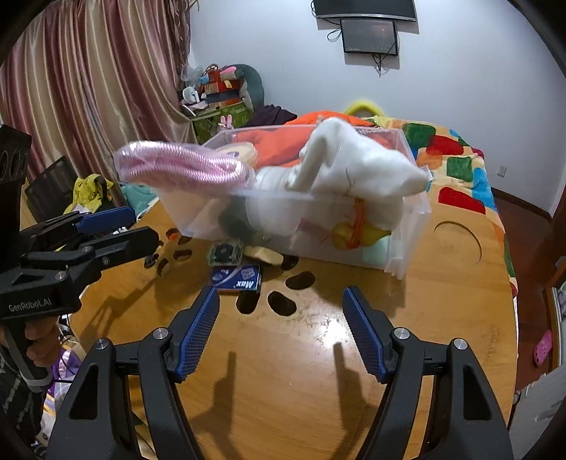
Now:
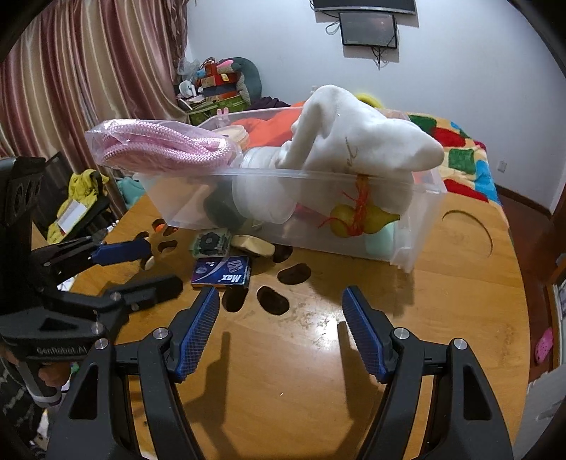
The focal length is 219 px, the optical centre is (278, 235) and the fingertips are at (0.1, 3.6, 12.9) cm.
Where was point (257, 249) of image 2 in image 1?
[268, 259]
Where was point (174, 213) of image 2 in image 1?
[188, 223]
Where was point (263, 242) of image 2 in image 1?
[273, 252]
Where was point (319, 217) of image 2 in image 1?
[321, 231]
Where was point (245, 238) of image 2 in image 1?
[258, 249]
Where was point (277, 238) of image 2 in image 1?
[285, 249]
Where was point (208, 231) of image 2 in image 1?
[222, 242]
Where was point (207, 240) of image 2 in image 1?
[222, 250]
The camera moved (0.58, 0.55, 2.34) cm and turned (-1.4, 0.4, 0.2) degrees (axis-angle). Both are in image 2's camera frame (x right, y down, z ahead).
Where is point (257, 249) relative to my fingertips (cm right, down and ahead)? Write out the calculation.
Same point in image 1: (268, 259)
Lens distortion: small
Without the rotation = (268, 259) rotated by (1.4, -0.4, -0.2) degrees = (267, 254)
Shift in x = 267 - 257 = 10 px
Pixels from centre = 267 - 278 = -11 px
Depth = (focal length * move right - pixels from centre * move ahead) / shift = (219 * 0.58 - (-11) * 2.34) / 10 = (127.02 - (-25.74)) / 10 = 152.76 / 10 = 15.3 cm
Right of the camera = (x - centre x) * depth / focal length = (257 - 278) * 15.3 / 219 = -1.5 cm
Down from the camera = (y - centre y) * depth / focal length = (249 - 235) * 15.3 / 219 = 1.0 cm
Offset = (right, down, depth) - fingertips = (-1.5, 1.0, 15.3) - (0.1, 3.6, 12.9) = (-1.6, -2.6, 2.4) cm
Would the fingertips close on that exact spot? no
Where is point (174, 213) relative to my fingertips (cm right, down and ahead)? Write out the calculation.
Same point in image 1: (188, 223)
Lens distortion: too large to triangulate
Estimated depth: about 20.4 cm
Right of the camera: about -10.6 cm
Down from the camera: about -2.2 cm
Offset = (right, down, depth) - fingertips = (-10.6, -2.2, 20.4) - (0.1, 3.6, 12.9) = (-10.7, -5.8, 7.5) cm
Would the fingertips close on that exact spot? no
